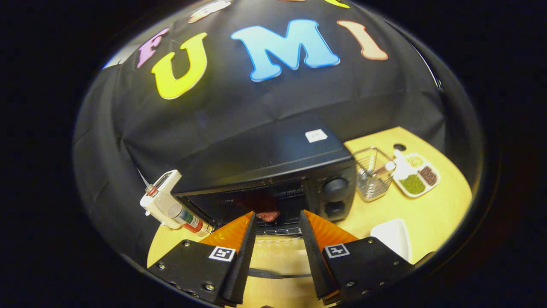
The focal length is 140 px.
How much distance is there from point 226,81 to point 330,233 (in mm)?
503

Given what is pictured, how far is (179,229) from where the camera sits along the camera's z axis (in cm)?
34.2

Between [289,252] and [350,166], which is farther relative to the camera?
[289,252]

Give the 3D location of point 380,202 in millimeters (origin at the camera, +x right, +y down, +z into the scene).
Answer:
(243, 120, 226)

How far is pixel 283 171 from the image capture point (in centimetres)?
16.3

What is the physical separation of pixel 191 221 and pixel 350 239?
0.363 metres

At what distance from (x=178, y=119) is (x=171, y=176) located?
253mm

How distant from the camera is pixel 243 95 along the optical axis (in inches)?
15.88

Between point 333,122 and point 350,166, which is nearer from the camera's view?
point 350,166

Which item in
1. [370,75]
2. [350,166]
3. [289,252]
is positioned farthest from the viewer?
[370,75]

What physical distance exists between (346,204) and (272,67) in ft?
1.541

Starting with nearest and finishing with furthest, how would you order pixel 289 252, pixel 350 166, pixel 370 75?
pixel 350 166 → pixel 289 252 → pixel 370 75

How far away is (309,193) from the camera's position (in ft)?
0.584

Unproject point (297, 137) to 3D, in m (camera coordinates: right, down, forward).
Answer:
(0.040, -0.039, 0.237)

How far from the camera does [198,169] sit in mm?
264

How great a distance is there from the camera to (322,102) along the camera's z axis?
1.341 feet

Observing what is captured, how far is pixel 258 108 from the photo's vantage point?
0.426m

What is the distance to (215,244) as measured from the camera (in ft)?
0.234

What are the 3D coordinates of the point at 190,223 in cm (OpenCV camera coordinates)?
(-22.2, 20.1, 26.9)

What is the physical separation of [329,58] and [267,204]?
1.756ft

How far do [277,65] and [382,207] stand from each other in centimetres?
54.0

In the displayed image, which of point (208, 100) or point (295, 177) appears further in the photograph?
point (208, 100)

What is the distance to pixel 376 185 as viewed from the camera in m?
0.238
